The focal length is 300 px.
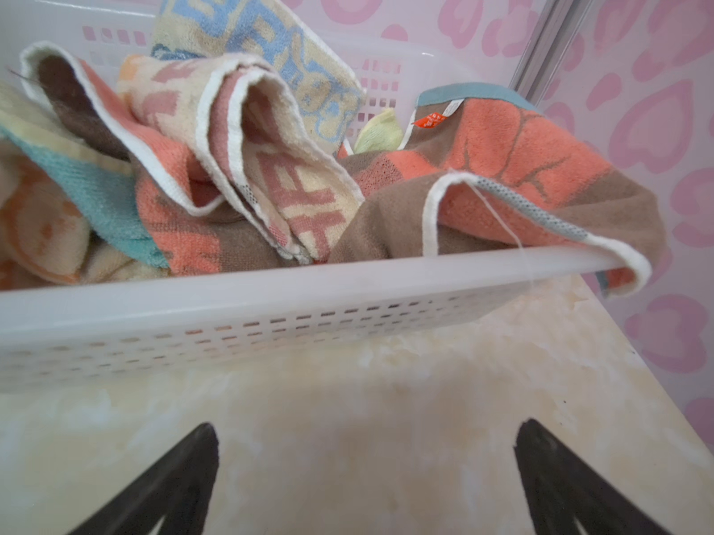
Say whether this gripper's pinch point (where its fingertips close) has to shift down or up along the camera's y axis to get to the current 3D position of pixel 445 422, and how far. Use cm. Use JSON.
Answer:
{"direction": "down", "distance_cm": 3.4}

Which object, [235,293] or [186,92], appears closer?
[235,293]

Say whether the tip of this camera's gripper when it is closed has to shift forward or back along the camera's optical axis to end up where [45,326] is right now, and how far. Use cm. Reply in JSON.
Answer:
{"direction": "back", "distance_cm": 2.2}

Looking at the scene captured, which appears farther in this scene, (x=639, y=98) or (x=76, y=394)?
(x=639, y=98)

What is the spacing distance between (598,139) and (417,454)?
363 mm

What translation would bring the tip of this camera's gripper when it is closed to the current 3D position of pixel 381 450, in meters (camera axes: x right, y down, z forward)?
(0.011, 0.041, 0.065)

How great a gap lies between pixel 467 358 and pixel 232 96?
7.65 inches

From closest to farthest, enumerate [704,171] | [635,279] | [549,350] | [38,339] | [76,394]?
1. [38,339]
2. [635,279]
3. [76,394]
4. [549,350]
5. [704,171]

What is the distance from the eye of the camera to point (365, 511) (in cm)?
14.2

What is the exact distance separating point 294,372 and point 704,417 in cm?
32.4

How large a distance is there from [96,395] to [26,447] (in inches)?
1.11

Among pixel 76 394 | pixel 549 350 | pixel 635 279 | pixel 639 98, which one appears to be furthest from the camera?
pixel 639 98

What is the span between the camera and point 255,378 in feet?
0.570

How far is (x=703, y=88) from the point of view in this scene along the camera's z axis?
9.32 inches

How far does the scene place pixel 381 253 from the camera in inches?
5.69

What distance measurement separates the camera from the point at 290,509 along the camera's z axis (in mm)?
139

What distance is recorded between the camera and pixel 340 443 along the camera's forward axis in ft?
0.521

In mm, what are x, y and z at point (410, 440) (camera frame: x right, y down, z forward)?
(30, 89, 164)

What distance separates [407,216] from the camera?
0.123 metres

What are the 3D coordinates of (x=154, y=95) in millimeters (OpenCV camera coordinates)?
(-96, -76, 145)

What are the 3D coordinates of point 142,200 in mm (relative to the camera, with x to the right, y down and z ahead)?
(-96, -28, 138)

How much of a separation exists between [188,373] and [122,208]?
0.087m

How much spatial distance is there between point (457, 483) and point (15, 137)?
0.230 meters

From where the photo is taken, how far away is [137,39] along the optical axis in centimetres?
23.9

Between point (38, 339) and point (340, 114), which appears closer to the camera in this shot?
point (38, 339)

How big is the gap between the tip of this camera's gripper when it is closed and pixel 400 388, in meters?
0.093

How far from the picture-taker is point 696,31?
242 millimetres
